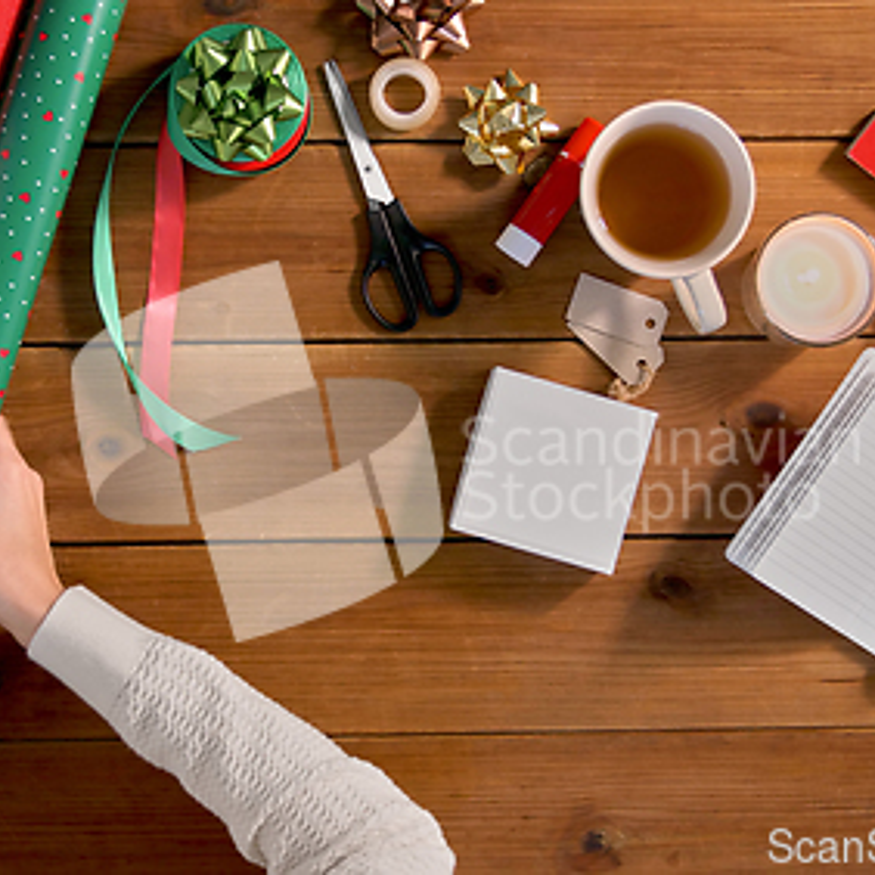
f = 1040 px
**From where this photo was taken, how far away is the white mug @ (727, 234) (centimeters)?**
52.9 centimeters

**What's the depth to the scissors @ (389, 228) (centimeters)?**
57.9 centimeters

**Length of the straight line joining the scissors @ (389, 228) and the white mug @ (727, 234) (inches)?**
7.1 inches

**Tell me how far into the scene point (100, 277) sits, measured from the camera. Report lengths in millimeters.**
576 millimeters

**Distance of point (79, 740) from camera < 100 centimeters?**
Yes

